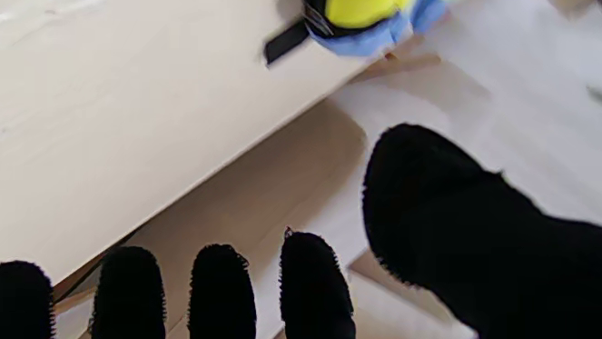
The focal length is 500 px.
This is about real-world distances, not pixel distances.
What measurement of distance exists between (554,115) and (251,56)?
2.032 ft

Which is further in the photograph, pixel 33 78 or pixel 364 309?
pixel 364 309

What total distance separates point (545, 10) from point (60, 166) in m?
0.900

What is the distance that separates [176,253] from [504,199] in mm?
478

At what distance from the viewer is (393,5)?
296 mm

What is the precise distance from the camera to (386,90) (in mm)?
733

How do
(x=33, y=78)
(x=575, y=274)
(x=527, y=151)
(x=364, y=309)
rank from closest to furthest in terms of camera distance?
(x=575, y=274)
(x=33, y=78)
(x=364, y=309)
(x=527, y=151)

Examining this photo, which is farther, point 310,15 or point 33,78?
point 310,15

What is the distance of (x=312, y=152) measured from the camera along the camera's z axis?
627 millimetres

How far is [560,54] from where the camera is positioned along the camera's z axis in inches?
34.56

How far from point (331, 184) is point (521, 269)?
0.536m

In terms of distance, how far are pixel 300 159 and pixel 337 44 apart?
0.282 meters

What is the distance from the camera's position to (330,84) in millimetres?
545

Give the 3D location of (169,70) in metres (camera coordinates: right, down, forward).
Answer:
(-0.077, -0.057, 0.288)

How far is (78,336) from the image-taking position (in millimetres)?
463

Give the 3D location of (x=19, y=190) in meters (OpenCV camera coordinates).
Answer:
(-0.156, 0.012, 0.264)

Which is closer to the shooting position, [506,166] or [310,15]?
[310,15]

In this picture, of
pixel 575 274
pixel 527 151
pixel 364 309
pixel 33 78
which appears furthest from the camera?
pixel 527 151

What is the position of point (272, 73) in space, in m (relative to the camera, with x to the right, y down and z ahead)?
(-0.024, -0.077, 0.409)

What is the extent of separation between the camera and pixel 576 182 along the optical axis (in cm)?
73.1

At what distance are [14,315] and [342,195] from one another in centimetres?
51.3

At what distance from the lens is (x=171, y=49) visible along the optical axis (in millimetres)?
274

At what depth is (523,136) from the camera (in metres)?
0.764
